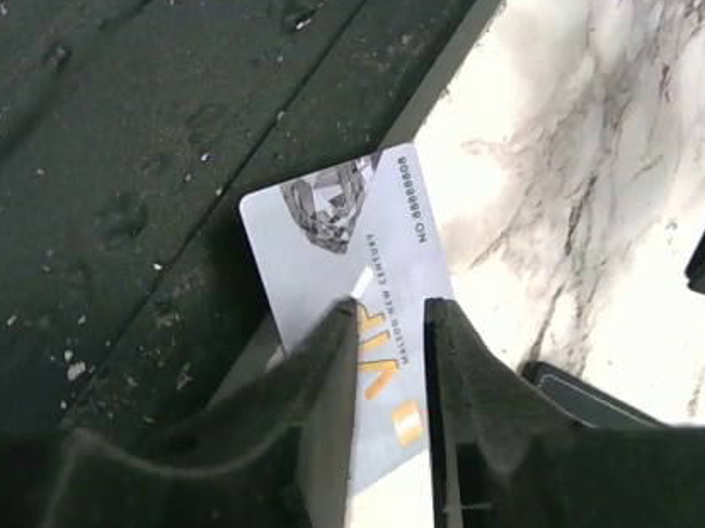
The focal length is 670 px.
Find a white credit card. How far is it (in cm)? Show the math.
Location: (348, 230)
Opposite edges: (324, 169), (414, 455)
Apparent span = sqrt((414 - 324)^2 + (455 - 169)^2) = 300 px
Physical span ≈ 8.5 cm
Distance = focal length * physical span / apparent span = 670 * 8.5 / 300 = 19.0 cm
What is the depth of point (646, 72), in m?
0.25
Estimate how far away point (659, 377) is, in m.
0.26
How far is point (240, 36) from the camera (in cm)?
16.0
